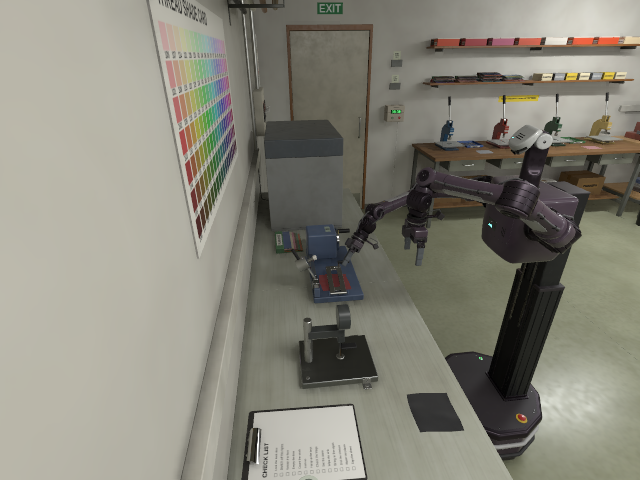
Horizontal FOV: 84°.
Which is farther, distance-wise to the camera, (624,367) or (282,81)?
(282,81)

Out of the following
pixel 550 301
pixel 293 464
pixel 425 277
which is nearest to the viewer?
pixel 293 464

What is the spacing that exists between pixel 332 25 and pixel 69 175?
3.976 meters

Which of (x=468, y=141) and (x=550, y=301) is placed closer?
(x=550, y=301)

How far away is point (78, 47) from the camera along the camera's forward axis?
1.136 feet

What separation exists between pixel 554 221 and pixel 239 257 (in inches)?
38.11

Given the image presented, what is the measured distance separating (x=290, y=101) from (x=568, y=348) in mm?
3386

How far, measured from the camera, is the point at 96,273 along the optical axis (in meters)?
0.353

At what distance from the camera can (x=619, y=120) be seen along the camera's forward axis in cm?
448.1

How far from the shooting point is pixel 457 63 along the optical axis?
396.3 cm

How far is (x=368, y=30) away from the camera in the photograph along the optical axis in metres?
3.778

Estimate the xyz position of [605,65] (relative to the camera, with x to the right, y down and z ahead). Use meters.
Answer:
(3.324, -2.032, 4.153)

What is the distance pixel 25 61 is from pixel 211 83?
0.811 meters

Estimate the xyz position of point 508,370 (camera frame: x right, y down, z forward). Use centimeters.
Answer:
(90.4, 62.6, 171.0)

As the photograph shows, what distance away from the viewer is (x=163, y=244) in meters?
0.550

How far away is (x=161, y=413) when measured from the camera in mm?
500

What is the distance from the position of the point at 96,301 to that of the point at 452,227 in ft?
13.622

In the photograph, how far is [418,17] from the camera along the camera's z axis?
12.193 feet

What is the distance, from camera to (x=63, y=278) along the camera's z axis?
301 millimetres

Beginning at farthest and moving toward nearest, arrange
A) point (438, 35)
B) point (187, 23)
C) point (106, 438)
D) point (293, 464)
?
point (438, 35) > point (293, 464) > point (187, 23) > point (106, 438)

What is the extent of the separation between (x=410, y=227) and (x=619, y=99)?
4868mm

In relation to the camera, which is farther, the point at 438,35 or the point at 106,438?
the point at 438,35

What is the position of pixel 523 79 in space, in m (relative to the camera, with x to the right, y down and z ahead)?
(2.351, -1.854, 4.122)
